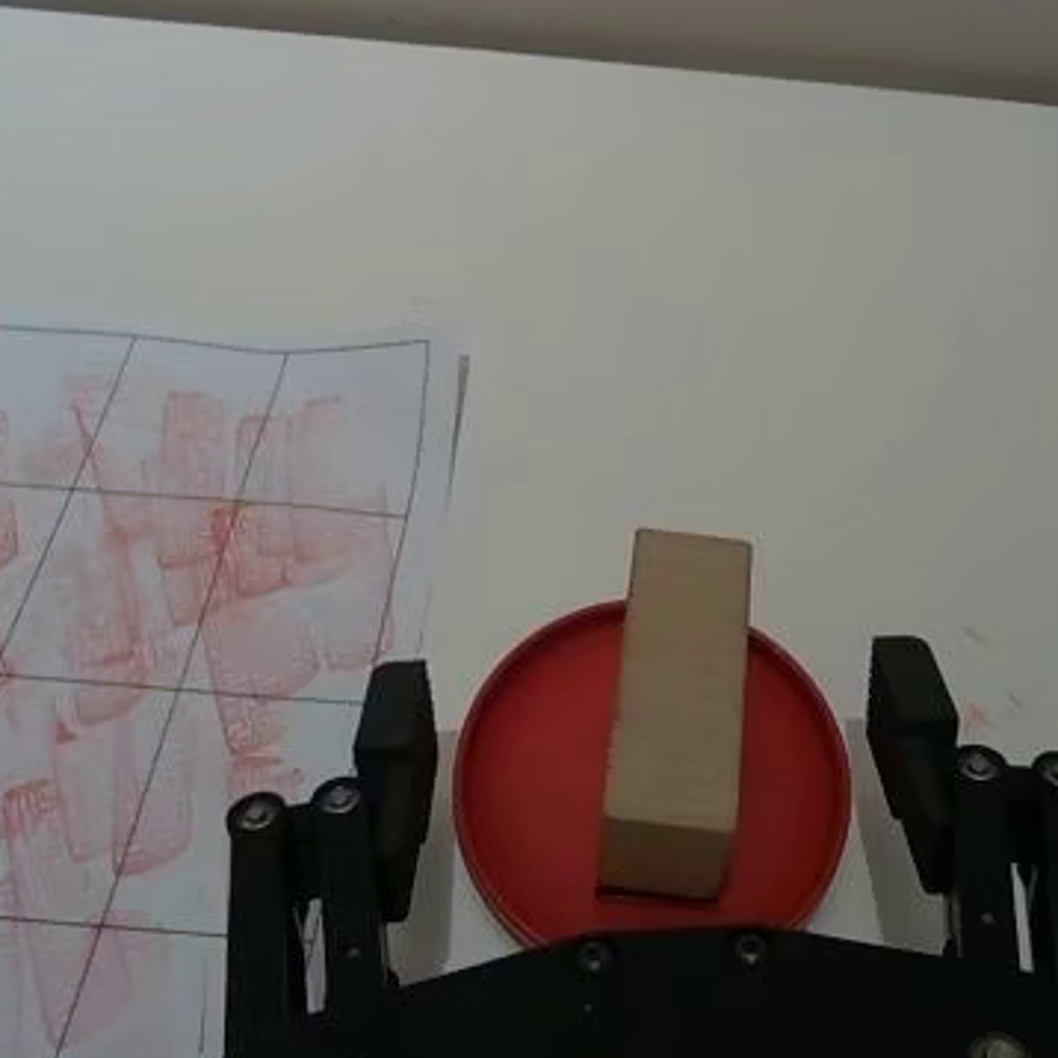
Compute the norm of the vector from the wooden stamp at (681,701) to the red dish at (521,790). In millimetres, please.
approx. 39 millimetres

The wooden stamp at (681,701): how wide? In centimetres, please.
approx. 1.8 centimetres

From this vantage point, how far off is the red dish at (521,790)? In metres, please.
approx. 0.191 metres

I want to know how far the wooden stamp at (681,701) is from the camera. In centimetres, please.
approx. 17.0 centimetres

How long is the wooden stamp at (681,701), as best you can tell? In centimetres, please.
approx. 5.4 centimetres

